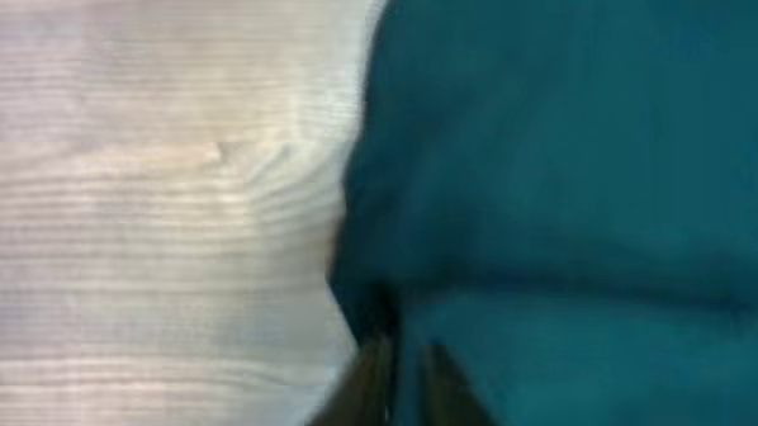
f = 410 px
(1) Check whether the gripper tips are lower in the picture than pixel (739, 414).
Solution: No.
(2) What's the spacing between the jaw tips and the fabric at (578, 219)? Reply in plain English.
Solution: The fabric at (578, 219) lies roughly 6.6 inches from the fingertips.
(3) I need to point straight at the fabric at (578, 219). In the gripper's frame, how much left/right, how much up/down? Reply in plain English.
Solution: The alignment correction needed for the fabric at (578, 219) in the end effector's frame is 3.8 inches to the right and 1.3 inches down.
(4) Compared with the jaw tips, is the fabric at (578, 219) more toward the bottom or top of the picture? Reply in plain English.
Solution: The fabric at (578, 219) is nearer the top of the picture than the jaw tips.
